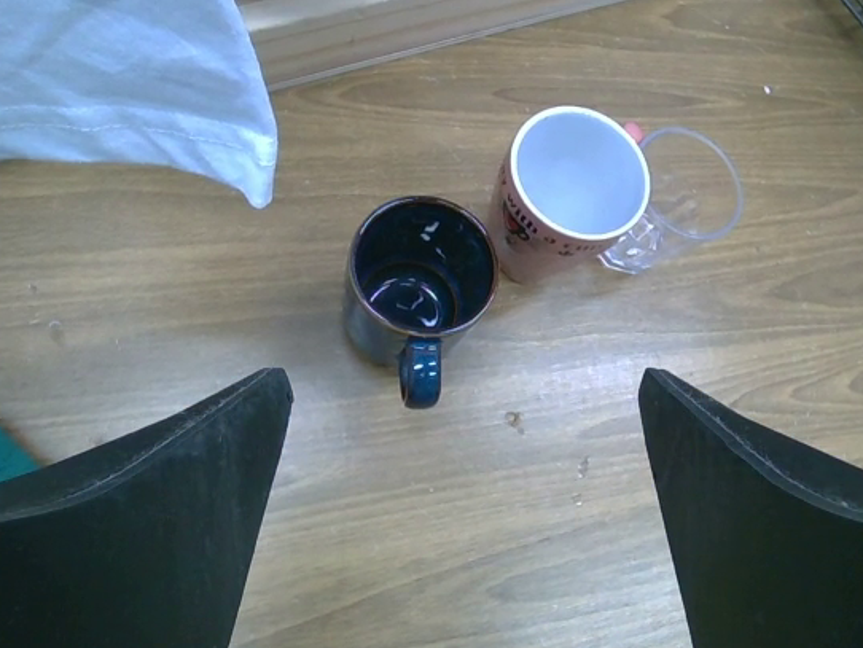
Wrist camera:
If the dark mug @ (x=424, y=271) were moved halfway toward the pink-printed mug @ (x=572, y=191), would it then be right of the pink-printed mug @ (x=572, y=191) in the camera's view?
no
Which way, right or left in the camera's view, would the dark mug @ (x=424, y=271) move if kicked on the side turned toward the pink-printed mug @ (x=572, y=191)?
left
